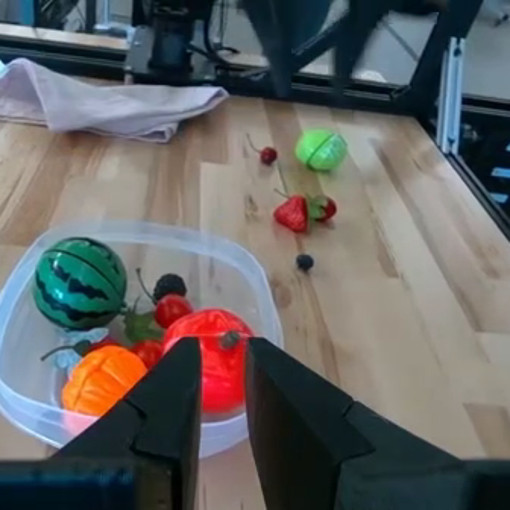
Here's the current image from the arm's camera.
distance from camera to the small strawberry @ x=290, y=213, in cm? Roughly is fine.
I'd say 47 centimetres.

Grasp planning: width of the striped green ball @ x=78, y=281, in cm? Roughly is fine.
My estimate is 6 centimetres.

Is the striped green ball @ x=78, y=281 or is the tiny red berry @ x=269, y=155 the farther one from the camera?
Farther: the tiny red berry

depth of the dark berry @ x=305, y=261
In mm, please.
425 millimetres or so.

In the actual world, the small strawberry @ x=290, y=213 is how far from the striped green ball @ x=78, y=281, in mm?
Close to 236 millimetres.

